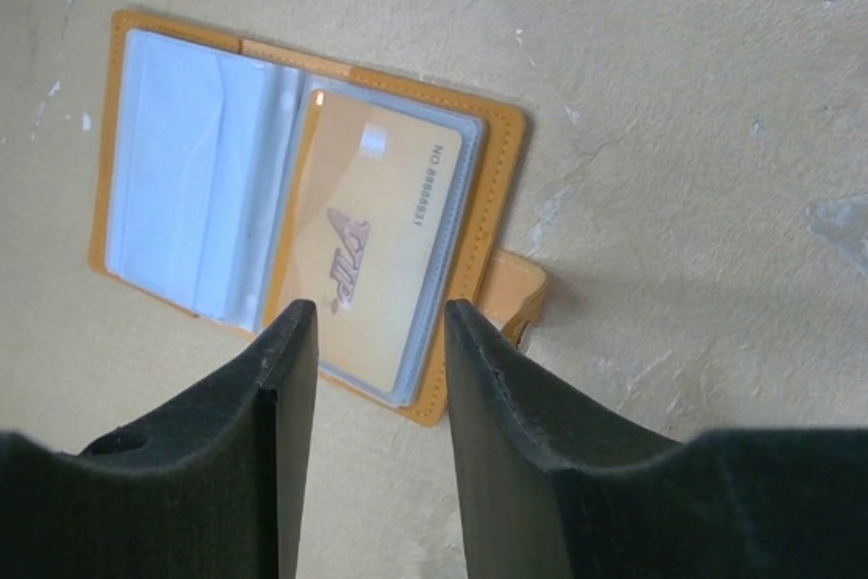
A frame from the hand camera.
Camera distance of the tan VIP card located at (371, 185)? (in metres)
0.216 metres from the camera.

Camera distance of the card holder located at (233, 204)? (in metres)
0.238 metres from the camera.

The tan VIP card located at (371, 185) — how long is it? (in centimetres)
I make the tan VIP card located at (371, 185) about 8.8 centimetres.

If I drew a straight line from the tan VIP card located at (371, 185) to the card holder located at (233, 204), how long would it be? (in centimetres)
My estimate is 5.4 centimetres.

